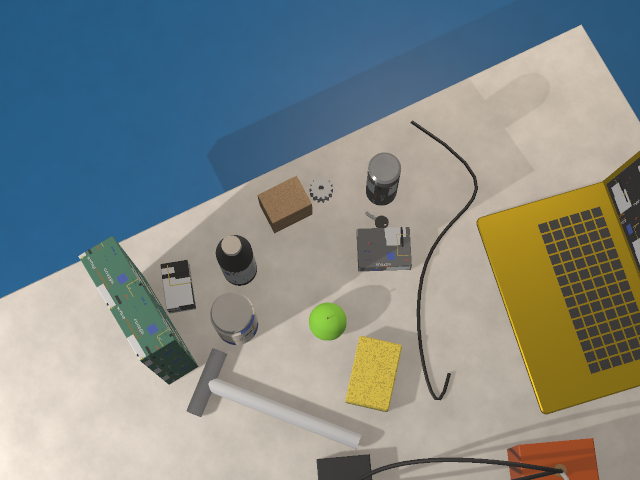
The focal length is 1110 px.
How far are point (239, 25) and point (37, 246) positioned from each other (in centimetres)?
78.1

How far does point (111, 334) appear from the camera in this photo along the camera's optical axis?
6.039 ft

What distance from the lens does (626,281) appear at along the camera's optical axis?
1.840 m

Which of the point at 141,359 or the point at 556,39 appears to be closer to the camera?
the point at 141,359

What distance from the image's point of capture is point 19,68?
290.3cm

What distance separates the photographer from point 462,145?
191.5 cm

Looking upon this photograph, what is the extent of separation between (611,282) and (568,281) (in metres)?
0.071

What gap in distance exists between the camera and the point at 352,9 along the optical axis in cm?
293.4

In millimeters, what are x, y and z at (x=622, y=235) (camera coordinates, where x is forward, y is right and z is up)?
(1860, 509, 8)

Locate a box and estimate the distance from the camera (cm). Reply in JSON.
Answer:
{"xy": [178, 286], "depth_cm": 182.2}

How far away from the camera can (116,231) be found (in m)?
2.791

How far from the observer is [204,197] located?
2.811 m

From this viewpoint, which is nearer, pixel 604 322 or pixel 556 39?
pixel 604 322

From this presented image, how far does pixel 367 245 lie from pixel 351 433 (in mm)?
311

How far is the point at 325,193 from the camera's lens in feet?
6.145

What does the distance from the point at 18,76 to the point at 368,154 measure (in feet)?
4.416

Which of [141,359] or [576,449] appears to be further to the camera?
[576,449]

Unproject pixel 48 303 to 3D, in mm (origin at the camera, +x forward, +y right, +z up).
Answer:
(1855, -456, -107)
